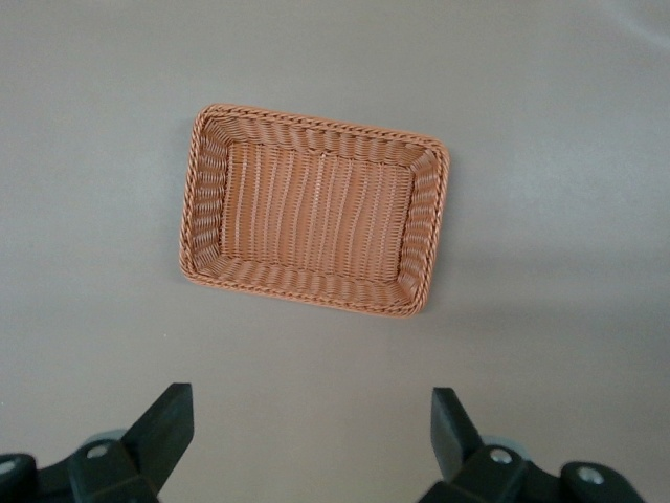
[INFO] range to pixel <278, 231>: 608 millimetres.
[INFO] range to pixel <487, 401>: 623 millimetres.
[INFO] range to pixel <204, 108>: 538 millimetres.
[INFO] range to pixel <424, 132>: 586 millimetres.
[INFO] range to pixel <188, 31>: 582 millimetres.
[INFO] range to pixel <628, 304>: 602 millimetres.
